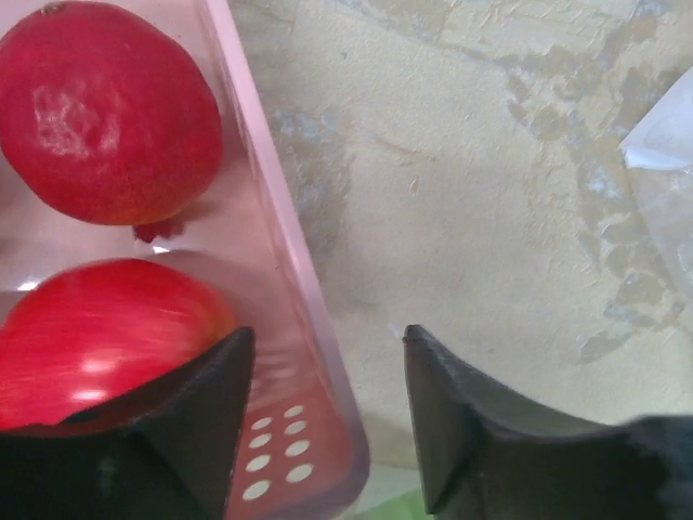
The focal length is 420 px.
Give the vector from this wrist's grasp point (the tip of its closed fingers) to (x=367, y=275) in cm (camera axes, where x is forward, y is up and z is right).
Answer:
(6.2, 1.9, 1.6)

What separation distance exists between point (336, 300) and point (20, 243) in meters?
0.145

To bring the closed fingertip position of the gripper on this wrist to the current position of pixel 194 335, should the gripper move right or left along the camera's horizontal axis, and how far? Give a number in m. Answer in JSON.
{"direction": "left", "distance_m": 0.043}

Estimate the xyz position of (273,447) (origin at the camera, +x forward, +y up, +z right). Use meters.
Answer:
(0.168, -0.074, -0.031)

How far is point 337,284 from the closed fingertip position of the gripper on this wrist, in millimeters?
62

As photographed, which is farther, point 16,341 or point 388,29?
point 388,29

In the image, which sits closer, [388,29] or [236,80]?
[236,80]

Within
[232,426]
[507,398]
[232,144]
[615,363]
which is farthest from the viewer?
[615,363]

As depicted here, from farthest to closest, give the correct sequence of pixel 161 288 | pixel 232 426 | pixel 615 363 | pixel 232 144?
pixel 615 363 > pixel 232 144 > pixel 161 288 > pixel 232 426

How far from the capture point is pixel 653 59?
0.230 metres

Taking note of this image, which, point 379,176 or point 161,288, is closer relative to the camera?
point 161,288

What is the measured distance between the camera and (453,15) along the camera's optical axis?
0.700ft

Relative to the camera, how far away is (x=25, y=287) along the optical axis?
18.7 cm

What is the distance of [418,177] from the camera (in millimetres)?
213

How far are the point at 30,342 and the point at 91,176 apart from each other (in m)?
0.052

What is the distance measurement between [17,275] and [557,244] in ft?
0.863

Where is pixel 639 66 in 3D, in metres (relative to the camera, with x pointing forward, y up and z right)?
(0.229, 0.108, 0.158)

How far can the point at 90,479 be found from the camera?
53 mm

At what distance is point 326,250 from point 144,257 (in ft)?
0.278

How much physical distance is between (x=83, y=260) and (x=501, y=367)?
0.212 meters

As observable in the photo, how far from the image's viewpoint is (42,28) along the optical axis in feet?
0.407

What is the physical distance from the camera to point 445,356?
0.364 feet

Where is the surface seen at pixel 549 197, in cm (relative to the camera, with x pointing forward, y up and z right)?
(22.3, 3.5, 10.5)

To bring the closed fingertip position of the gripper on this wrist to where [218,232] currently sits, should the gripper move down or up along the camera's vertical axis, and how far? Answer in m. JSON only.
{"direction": "up", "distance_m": 0.040}

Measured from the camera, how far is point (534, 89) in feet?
0.724

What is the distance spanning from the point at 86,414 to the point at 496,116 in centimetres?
21.5

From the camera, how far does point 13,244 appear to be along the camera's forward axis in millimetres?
186
